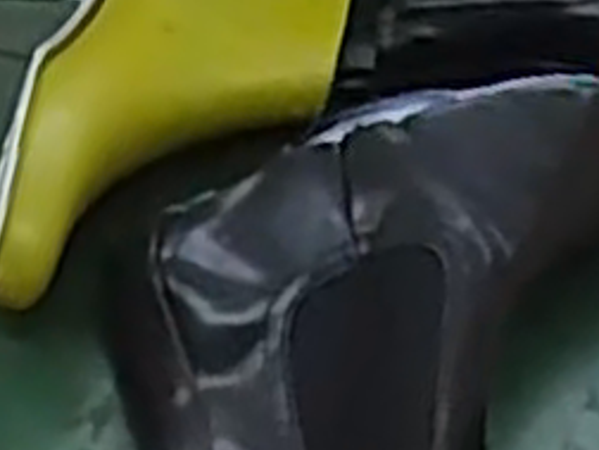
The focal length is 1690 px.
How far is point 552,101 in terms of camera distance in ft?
2.049

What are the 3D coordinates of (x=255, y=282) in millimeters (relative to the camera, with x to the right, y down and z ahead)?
(-16, 20, 601)

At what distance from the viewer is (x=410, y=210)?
59.5cm

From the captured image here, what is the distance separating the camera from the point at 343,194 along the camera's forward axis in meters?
0.606

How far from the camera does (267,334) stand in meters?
0.594

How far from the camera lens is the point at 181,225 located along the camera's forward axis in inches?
24.32

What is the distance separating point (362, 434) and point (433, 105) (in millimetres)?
123

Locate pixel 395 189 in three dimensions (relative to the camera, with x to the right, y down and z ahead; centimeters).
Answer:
(3.3, -1.3, 59.9)

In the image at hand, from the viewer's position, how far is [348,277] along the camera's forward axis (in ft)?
1.941

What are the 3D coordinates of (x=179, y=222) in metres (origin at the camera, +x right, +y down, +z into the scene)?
(-0.044, -0.001, 0.618)

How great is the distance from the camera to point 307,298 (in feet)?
1.947

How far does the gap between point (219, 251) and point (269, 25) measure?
0.455 feet

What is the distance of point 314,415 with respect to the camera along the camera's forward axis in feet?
1.902

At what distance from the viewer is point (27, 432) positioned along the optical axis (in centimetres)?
62.0
